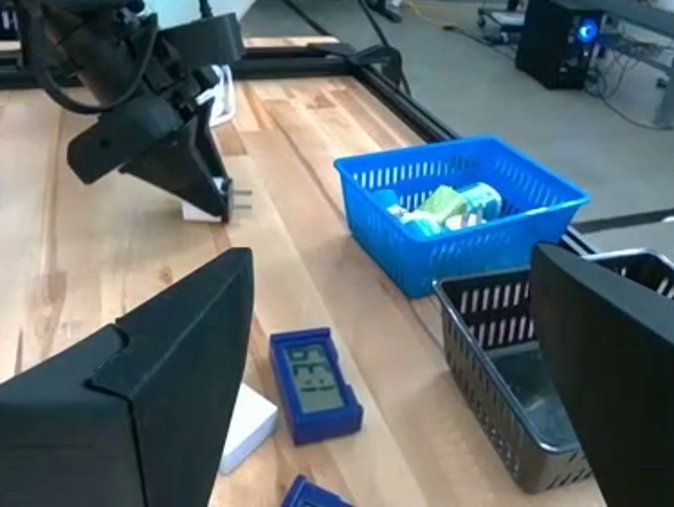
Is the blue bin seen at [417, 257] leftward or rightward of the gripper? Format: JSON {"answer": "right"}
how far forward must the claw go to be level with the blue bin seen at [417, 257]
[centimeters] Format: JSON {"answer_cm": 23.0}
